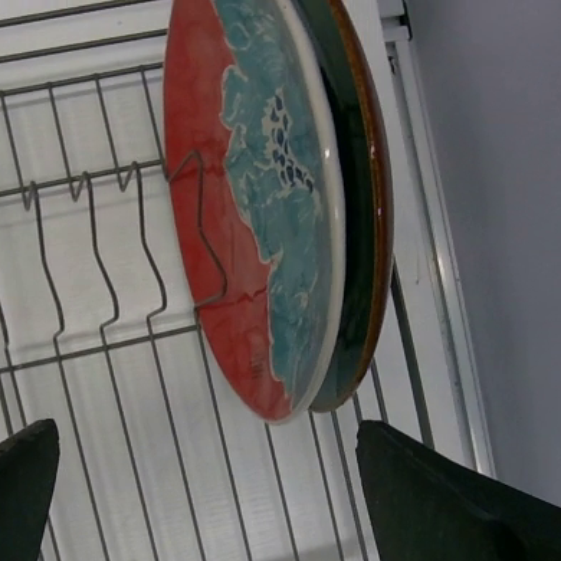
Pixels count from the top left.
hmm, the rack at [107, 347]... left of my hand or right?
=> left
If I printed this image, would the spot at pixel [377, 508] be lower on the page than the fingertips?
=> yes
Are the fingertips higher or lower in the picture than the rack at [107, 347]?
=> lower
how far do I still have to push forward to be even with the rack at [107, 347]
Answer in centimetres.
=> about 17.2 cm
